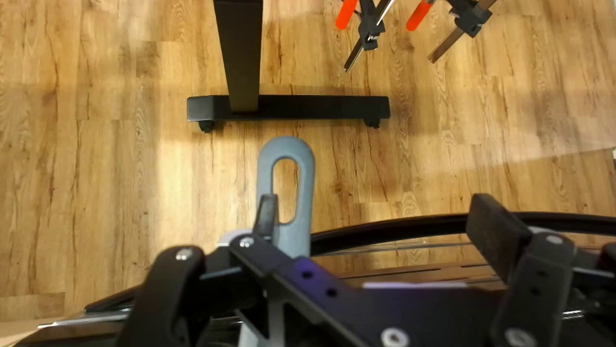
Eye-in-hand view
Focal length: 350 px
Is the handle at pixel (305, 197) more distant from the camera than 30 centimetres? No.
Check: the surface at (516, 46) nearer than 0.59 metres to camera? No.
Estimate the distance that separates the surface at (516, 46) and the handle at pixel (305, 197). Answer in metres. 1.604 metres.
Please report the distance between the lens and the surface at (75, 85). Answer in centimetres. 112.4 centimetres.
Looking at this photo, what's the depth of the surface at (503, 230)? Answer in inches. 5.2 inches.
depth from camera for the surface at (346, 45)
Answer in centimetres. 130.6 centimetres.
